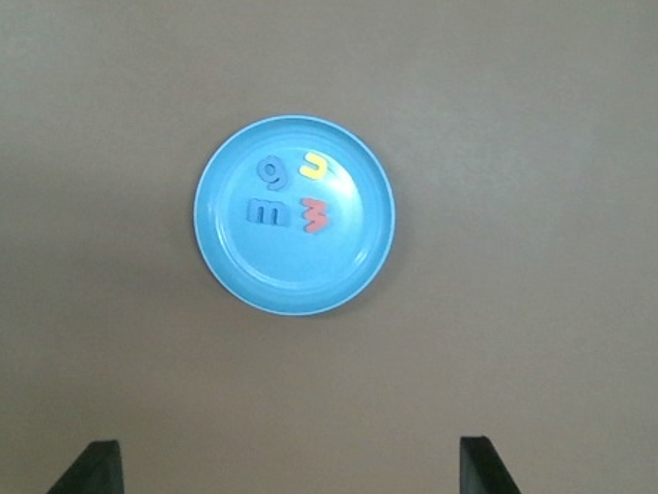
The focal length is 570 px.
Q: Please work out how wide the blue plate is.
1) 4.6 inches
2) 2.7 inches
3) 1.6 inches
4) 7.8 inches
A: 4
